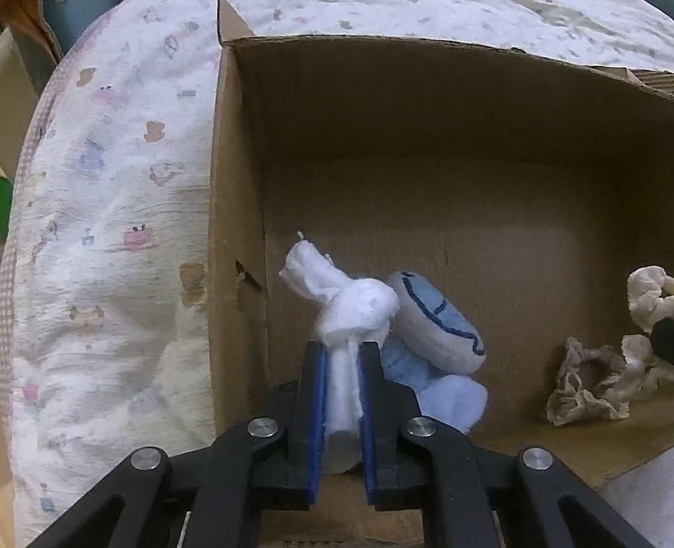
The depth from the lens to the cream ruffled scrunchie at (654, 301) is 128mm.
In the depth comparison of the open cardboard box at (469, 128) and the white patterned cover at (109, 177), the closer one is the open cardboard box.
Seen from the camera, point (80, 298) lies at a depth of 204mm.
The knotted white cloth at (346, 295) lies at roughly 125mm from the camera.
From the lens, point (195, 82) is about 340mm away.
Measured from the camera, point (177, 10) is 361mm away.
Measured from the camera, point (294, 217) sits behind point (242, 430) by 140mm.
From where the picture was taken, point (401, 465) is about 72mm away.
